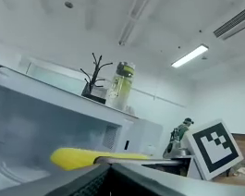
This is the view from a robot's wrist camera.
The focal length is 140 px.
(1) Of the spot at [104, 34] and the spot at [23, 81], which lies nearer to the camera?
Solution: It looks like the spot at [23, 81] is nearer.
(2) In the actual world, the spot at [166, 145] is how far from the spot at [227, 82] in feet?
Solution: Around 8.4ft.
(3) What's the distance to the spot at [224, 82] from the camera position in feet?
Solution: 11.4ft, roughly.
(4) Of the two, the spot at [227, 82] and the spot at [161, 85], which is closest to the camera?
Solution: It looks like the spot at [227, 82] is nearer.
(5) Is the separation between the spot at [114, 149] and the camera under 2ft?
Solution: Yes
